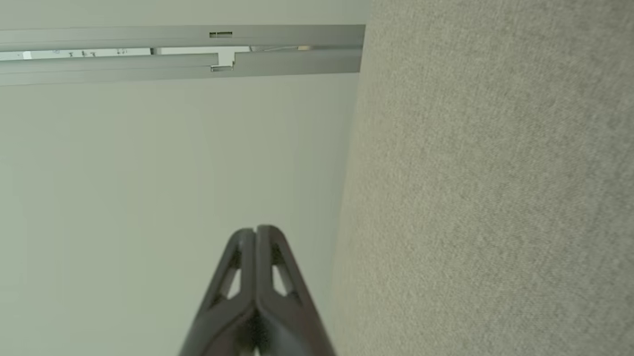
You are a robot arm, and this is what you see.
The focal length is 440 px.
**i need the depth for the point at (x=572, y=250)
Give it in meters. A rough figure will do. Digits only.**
0.17

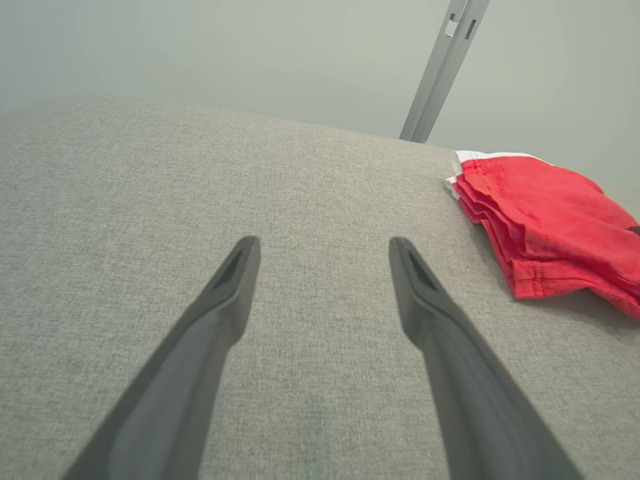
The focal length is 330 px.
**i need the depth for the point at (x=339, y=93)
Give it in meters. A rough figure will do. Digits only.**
0.65

